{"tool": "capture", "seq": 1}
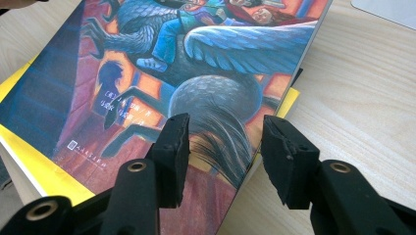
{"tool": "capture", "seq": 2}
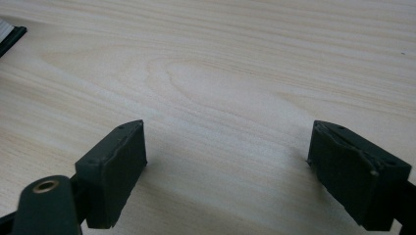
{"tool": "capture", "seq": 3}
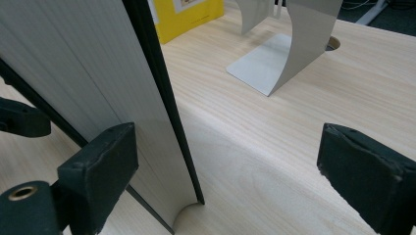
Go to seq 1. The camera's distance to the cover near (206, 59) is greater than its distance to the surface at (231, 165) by 4.3 cm.
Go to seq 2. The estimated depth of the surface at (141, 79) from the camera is 13.2 cm.
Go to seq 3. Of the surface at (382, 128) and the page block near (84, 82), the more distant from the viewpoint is the surface at (382, 128).
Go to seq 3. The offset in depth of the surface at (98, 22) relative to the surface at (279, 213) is -12.8 cm.
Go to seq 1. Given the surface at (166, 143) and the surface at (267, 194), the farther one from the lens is the surface at (267, 194).
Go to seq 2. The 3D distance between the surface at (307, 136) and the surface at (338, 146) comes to 3.7 cm.
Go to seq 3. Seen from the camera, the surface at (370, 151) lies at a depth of 6.6 cm.
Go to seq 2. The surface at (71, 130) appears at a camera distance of 11.5 cm.
